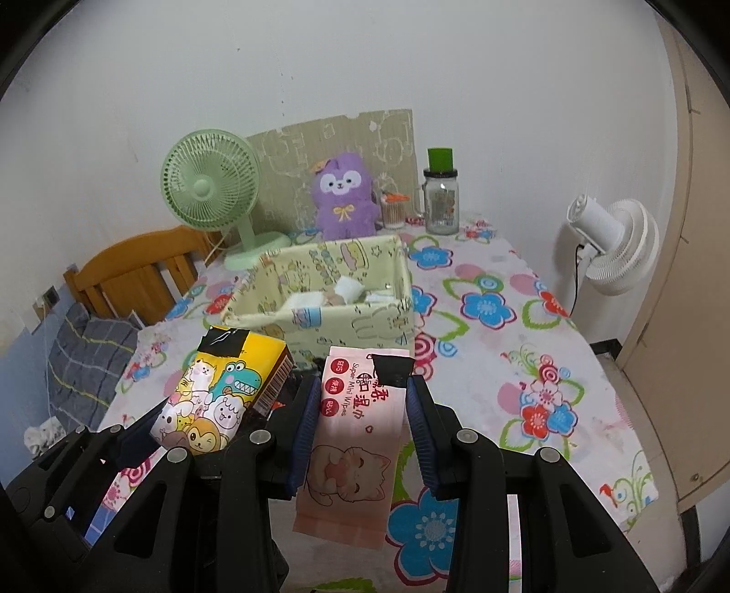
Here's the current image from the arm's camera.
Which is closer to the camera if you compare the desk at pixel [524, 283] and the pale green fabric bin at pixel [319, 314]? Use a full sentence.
Of the desk at pixel [524, 283] and the pale green fabric bin at pixel [319, 314], nearest the camera position is the pale green fabric bin.

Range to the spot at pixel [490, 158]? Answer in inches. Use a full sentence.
The distance between the camera and the spot at pixel [490, 158] comes out to 23.4 inches.

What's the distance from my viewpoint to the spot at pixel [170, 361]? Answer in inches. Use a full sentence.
The estimated depth of the spot at pixel [170, 361] from the camera is 14.7 inches.

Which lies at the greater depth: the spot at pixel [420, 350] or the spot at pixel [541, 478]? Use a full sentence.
When the spot at pixel [420, 350] and the spot at pixel [541, 478] are compared by camera distance, the farther is the spot at pixel [420, 350].

